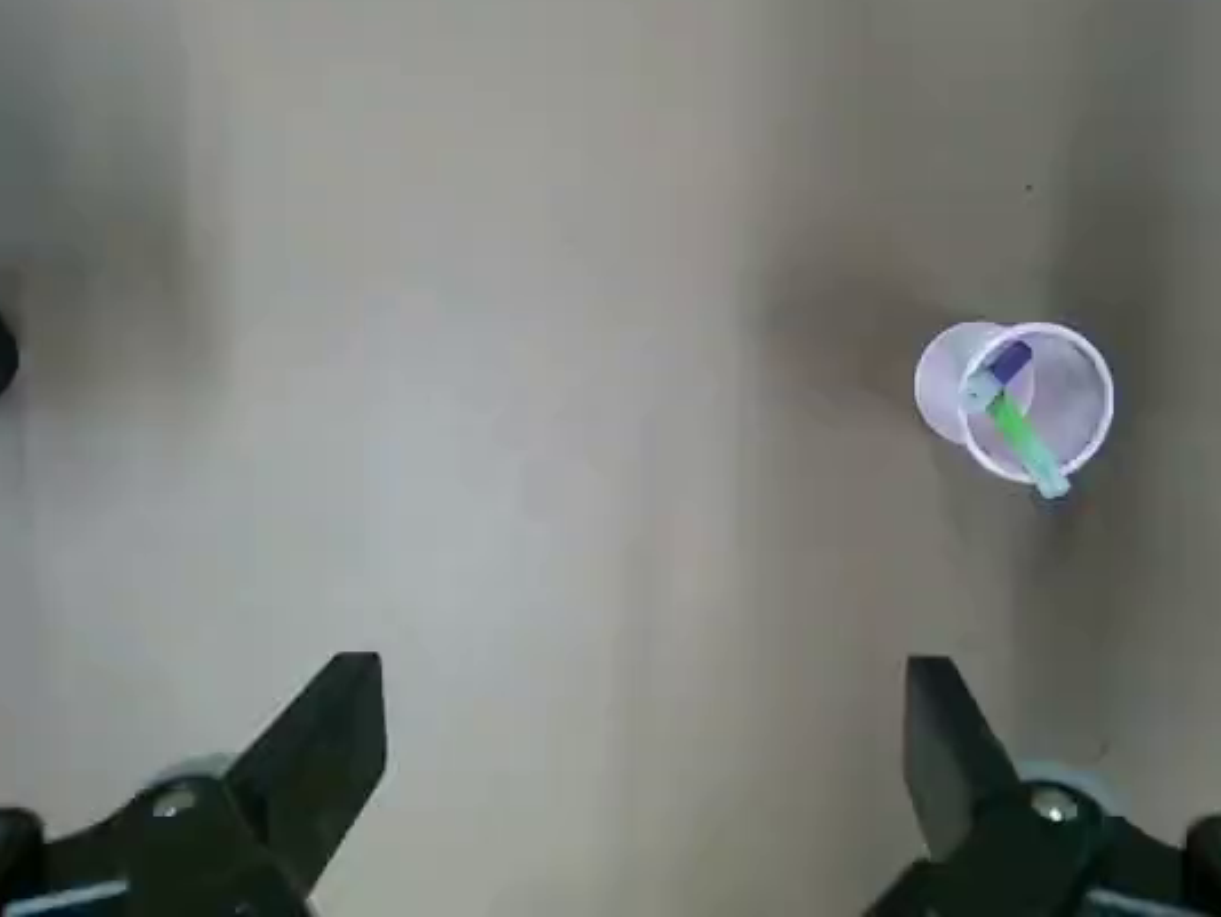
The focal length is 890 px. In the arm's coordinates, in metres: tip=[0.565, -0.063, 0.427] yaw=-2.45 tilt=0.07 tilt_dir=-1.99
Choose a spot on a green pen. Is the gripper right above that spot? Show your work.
Green pen: at (1025, 444)
Going straight down, the gripper lands at: (654, 395)
Error right in the image ≈ 0.208 m
Error up in the image ≈ -0.018 m
Image right, in the arm's axes = (cos(yaw), sin(yaw)) = (cos(-2.45), sin(-2.45)) = (-0.770, -0.638)
Image up, in the arm's axes = (-sin(yaw), cos(yaw)) = (0.638, -0.770)
Move = error right × image right + error up × image up = 0.208 × (-0.770, -0.638) + (-0.018) × (0.638, -0.770) = (-0.172, -0.119) m
Goal = tip + move = (0.565, -0.063) + (-0.172, -0.119) = (0.393, -0.182) m
Distance to move = √((-0.172)² + (-0.119)²) = 0.209 m
Lined up (within 0.02 m)? 0.209 ≥ 0.02, so no
